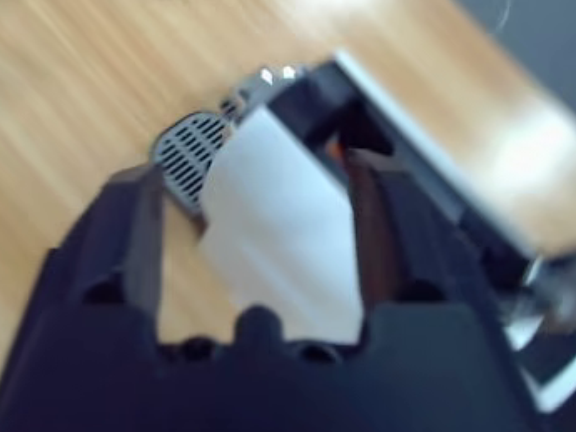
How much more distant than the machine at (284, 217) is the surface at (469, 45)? Estimated 320 mm.
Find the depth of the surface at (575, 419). The camera is 282 mm from the surface at (575, 419).
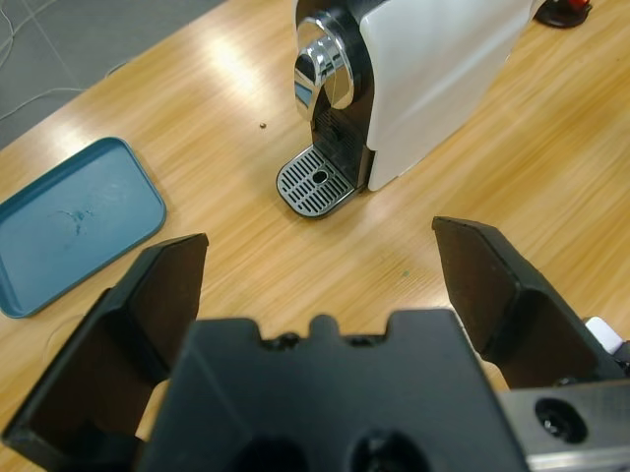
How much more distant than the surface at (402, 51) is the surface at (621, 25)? Estimated 244 mm.
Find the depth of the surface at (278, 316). The camera is 346 mm from the surface at (278, 316).
